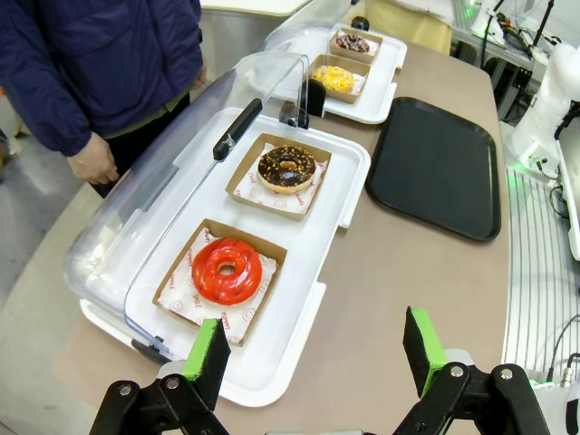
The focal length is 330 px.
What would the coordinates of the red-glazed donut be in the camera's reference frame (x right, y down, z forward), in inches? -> (-3.3, 3.3, 15.5)
